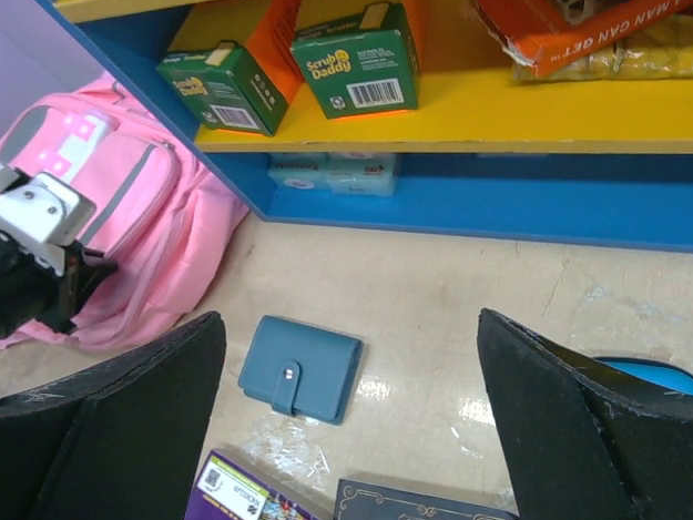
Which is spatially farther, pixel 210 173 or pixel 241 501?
pixel 210 173

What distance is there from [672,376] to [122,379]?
33.1 cm

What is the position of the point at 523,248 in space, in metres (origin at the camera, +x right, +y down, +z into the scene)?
(0.158, -0.010, 0.386)

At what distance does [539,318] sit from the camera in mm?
357

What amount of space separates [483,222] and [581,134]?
147mm

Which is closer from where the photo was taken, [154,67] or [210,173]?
[154,67]

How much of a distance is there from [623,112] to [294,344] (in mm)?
308

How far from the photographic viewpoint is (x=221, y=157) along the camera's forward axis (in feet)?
1.338

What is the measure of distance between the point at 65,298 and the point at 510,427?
1.295 feet

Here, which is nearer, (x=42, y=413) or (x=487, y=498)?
(x=42, y=413)

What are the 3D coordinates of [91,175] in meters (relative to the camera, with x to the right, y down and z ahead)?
(-0.310, -0.102, 0.532)

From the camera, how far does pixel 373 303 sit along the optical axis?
1.356 feet

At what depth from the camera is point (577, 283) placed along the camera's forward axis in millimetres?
359

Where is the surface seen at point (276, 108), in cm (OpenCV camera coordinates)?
(-5.3, -11.6, 33.6)

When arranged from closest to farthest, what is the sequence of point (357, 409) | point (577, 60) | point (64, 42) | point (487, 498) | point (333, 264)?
point (577, 60)
point (487, 498)
point (357, 409)
point (333, 264)
point (64, 42)

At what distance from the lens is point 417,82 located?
0.972 ft

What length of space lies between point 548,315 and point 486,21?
22.8cm

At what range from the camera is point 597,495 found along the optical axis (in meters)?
0.074

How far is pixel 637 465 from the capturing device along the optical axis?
63mm

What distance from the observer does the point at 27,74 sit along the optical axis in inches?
27.54

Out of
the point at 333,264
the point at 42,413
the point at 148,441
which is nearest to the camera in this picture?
the point at 42,413

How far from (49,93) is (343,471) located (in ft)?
2.509

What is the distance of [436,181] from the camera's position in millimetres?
432
